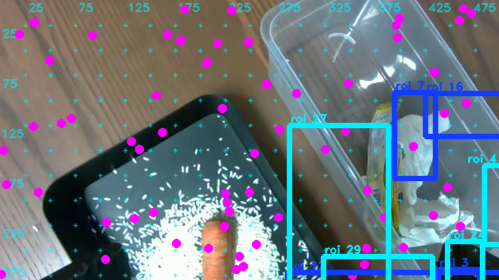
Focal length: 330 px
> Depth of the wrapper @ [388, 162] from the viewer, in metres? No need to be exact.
0.30
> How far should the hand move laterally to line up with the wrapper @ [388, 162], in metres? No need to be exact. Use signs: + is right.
+0.10
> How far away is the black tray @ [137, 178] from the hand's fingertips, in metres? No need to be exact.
0.28
